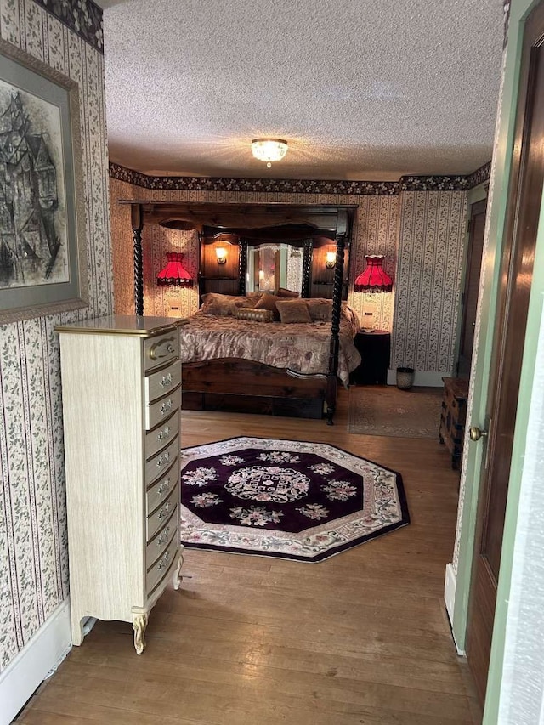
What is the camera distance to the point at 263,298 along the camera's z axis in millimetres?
6473

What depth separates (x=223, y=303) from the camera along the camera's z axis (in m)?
6.46

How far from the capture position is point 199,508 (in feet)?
10.6

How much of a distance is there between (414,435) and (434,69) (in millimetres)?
2978

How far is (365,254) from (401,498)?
4076 mm

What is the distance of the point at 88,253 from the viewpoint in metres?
2.17

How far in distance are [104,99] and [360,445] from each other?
3.19 m

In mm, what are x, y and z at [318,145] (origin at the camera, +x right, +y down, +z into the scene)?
(404, -1891, 4598)

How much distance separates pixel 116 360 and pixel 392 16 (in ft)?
5.82

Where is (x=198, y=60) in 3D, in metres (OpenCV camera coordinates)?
(-0.37, -1.53, 2.67)

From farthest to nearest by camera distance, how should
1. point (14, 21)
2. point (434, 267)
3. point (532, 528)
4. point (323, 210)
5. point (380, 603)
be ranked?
1. point (434, 267)
2. point (323, 210)
3. point (380, 603)
4. point (14, 21)
5. point (532, 528)

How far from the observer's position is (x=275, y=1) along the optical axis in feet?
6.73

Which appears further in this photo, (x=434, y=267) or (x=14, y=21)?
(x=434, y=267)

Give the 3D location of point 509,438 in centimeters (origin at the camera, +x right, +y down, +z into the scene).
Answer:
(72, 23, 160)

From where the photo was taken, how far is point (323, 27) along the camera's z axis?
227cm

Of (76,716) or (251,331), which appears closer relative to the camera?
(76,716)

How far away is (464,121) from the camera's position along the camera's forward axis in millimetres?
3670

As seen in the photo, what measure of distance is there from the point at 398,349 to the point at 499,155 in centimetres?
496

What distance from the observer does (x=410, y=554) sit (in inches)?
111

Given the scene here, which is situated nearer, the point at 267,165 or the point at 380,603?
the point at 380,603

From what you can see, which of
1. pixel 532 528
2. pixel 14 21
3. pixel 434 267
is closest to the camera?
pixel 532 528

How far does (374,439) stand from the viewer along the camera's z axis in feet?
15.0

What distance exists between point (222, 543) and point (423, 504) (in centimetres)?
136
